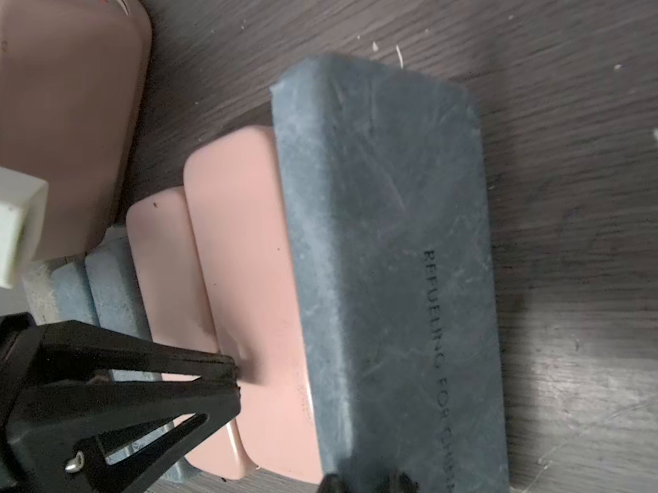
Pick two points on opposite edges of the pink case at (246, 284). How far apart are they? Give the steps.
Actual size: about 16.2 cm
Edge pixels: (225, 136), (273, 471)
Apparent size = sqrt((273 - 225)^2 + (471 - 136)^2) = 338 px
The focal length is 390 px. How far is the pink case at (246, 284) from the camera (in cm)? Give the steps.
Distance from the camera = focal length * actual size / apparent size = 390 * 16.2 / 338 = 18.7 cm
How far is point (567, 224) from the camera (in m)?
0.134
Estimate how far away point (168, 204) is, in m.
0.210
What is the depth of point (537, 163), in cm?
13.5
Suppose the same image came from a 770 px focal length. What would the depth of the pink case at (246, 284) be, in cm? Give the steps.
Distance from the camera = focal length * actual size / apparent size = 770 * 16.2 / 338 = 36.9 cm
